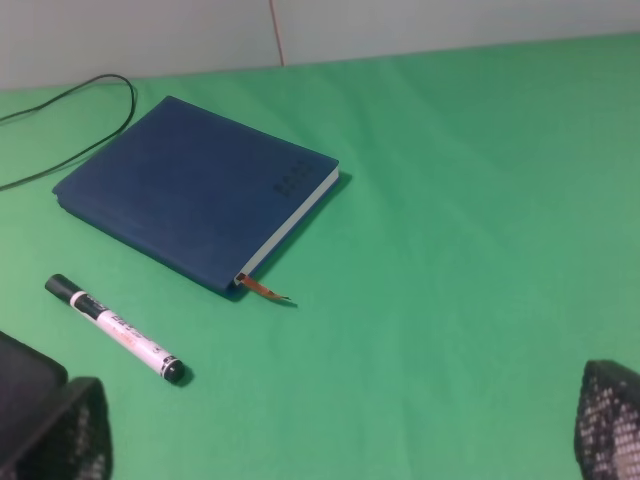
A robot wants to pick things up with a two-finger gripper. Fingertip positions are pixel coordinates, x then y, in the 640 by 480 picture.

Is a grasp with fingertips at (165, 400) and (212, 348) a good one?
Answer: No

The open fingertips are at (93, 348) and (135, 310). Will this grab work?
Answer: Yes

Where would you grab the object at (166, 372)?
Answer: [[93, 346], [132, 311]]

